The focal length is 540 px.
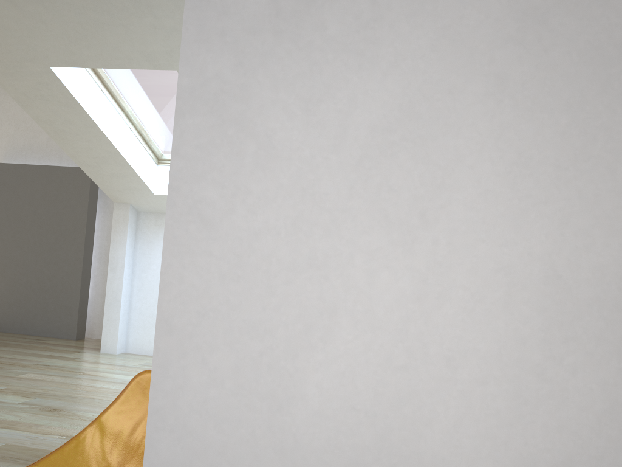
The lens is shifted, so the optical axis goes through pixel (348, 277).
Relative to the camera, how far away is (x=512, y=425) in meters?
0.25

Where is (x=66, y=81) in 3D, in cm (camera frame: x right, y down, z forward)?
(-228, -159, 436)

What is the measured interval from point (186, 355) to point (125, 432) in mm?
1312

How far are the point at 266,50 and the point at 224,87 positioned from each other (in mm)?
29

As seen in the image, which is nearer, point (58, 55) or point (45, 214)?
point (58, 55)

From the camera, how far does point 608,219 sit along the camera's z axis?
25 cm

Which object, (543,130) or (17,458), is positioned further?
(17,458)

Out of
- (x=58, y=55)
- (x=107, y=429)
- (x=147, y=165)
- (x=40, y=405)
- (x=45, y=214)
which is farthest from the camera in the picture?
(x=45, y=214)

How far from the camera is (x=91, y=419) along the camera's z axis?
3.48 meters

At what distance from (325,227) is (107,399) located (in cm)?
425

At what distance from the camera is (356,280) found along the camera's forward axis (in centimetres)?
27

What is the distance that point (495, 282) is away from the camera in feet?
0.84

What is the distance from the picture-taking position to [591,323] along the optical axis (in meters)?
0.25

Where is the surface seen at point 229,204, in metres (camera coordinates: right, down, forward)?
(-0.06, -0.04, 0.28)

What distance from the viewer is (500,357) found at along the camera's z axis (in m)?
0.25

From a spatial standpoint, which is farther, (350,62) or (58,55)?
(58,55)

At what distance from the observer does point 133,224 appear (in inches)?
246

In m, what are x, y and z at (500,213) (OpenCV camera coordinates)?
(0.07, -0.03, 0.26)

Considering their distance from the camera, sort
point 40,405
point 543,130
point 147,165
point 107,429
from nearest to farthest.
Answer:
point 543,130
point 107,429
point 40,405
point 147,165

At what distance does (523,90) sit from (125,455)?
4.71 feet

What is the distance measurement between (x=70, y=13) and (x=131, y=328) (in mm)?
3615

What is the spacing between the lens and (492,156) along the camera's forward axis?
258mm

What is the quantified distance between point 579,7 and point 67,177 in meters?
7.87
